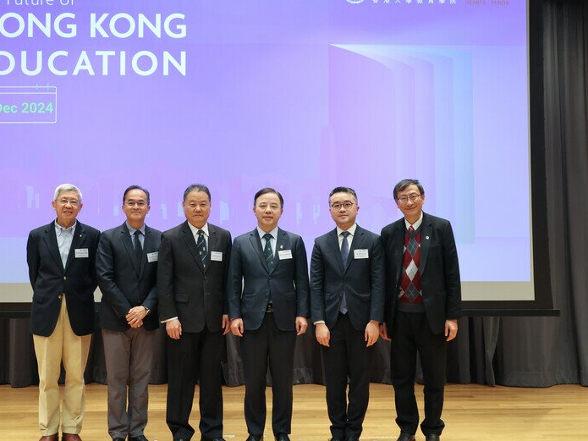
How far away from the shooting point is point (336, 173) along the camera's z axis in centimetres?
402

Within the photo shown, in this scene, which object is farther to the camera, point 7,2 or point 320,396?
point 320,396

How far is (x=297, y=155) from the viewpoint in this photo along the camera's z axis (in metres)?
4.01

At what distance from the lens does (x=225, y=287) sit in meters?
3.22

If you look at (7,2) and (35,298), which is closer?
(35,298)

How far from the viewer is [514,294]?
4019 millimetres

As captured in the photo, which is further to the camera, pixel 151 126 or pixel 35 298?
pixel 151 126

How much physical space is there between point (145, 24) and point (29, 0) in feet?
2.53

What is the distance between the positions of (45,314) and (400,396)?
1923 millimetres

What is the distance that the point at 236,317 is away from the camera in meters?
3.11

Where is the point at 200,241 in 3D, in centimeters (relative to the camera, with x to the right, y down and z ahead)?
(-49, 11, 318)

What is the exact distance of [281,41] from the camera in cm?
405

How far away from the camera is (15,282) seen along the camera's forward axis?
3803mm

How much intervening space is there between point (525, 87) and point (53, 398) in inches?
138

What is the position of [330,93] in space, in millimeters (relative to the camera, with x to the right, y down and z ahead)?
(241, -846, 4049)

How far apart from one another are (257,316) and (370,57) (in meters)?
1.98

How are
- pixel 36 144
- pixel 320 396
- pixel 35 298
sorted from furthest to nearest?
pixel 320 396, pixel 36 144, pixel 35 298

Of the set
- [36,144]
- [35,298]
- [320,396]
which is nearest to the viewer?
[35,298]

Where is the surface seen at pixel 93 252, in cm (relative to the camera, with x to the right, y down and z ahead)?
(-110, 18, 329)

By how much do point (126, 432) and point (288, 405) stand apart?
88 centimetres

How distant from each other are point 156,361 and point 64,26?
2688 mm

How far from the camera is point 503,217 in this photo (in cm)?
405

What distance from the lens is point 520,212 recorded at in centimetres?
406
